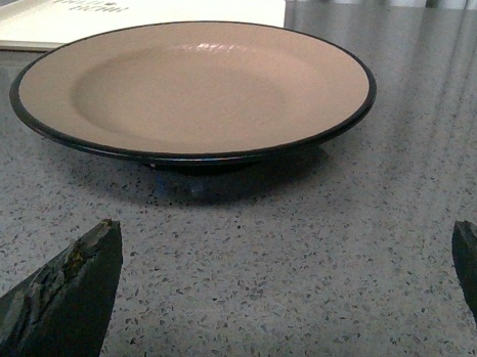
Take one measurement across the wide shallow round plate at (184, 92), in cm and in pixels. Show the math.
Real span ~ 20.6 cm
Edge pixels: (10, 98), (374, 88)
Span in the image = sqrt((374 - 10)**2 + (98 - 88)**2) = 364 px
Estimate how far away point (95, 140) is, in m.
0.19
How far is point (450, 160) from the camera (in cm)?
26.6
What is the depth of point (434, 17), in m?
0.61
